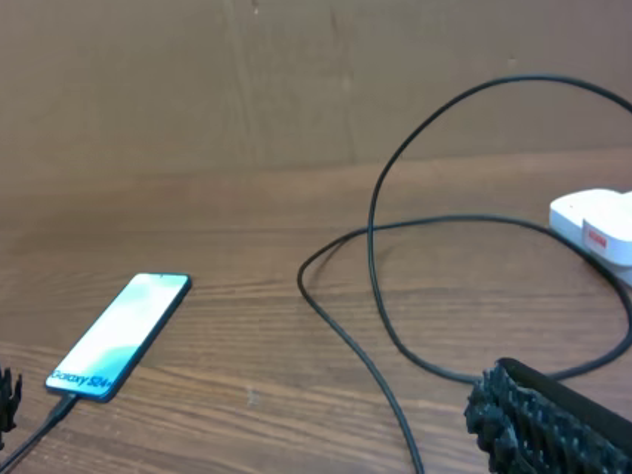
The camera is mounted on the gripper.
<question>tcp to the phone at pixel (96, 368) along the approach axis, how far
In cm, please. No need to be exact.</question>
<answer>25cm</answer>
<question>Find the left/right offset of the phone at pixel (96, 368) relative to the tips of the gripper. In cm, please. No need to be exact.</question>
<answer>Left: 14cm</answer>
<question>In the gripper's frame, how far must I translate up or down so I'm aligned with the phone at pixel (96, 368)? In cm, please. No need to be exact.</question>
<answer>Down: 24cm</answer>
